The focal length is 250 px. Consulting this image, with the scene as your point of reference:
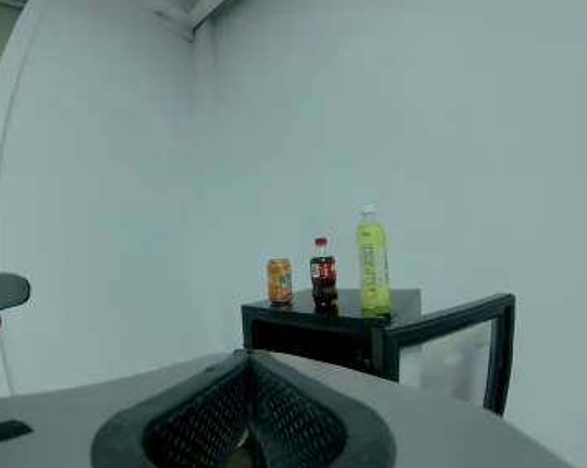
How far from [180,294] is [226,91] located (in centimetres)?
111.2

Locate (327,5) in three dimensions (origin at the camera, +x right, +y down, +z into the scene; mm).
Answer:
(192, -1020, 893)

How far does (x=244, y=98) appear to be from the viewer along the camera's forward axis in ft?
3.747

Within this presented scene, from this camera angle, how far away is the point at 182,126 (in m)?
1.206

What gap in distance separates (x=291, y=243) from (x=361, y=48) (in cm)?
81.9

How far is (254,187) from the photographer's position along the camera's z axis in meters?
1.099

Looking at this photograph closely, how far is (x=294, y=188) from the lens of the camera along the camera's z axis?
99.2cm

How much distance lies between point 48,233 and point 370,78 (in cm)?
134.1

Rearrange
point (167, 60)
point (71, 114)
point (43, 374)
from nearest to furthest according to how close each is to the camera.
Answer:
point (43, 374) < point (71, 114) < point (167, 60)

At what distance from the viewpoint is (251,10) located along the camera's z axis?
44.51 inches

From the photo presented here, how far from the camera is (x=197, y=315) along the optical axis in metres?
1.183

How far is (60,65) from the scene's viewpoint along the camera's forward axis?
2.201ft

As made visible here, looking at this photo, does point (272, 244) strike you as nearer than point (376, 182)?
No

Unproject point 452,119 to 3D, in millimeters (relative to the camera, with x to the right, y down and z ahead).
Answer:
(507, -349, 693)

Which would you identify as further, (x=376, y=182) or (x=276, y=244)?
(x=276, y=244)

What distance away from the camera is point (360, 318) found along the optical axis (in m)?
0.446

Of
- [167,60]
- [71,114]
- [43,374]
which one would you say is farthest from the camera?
[167,60]

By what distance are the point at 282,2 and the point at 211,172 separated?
0.998m

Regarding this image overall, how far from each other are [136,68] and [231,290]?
1.271m

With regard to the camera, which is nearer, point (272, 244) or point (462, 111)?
point (462, 111)

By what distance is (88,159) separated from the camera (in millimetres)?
801

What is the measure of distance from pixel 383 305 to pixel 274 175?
722 millimetres

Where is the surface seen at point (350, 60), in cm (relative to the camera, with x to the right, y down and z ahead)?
(24.1, -67.1, 85.8)
